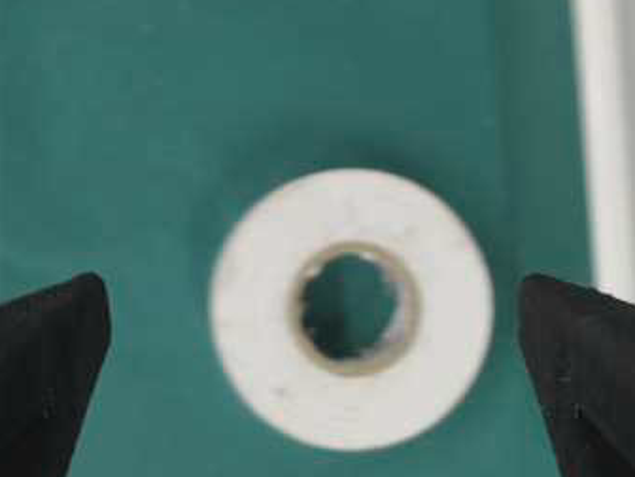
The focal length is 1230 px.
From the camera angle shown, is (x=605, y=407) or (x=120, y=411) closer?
(x=605, y=407)

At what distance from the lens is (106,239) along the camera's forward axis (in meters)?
0.332

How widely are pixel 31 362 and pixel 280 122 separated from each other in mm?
217

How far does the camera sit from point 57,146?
33.0 centimetres

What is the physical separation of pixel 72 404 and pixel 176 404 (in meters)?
0.197

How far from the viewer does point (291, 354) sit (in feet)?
1.062

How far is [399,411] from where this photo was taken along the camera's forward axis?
12.90 inches

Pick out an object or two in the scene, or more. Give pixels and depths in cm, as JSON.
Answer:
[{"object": "white tape roll", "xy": [350, 307], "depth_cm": 34.0}]

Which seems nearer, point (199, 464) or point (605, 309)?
point (605, 309)

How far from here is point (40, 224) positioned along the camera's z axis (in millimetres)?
330

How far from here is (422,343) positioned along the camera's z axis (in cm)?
32.8

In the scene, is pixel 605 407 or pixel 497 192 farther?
pixel 497 192

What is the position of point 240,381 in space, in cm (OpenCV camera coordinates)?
(-2.0, 3.8, 32.3)

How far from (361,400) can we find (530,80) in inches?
3.99

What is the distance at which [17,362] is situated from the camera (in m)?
0.122

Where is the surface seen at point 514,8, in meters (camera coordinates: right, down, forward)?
(0.055, -0.064, 0.343)

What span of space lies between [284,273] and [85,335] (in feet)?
0.589

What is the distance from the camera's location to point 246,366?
32.3 cm
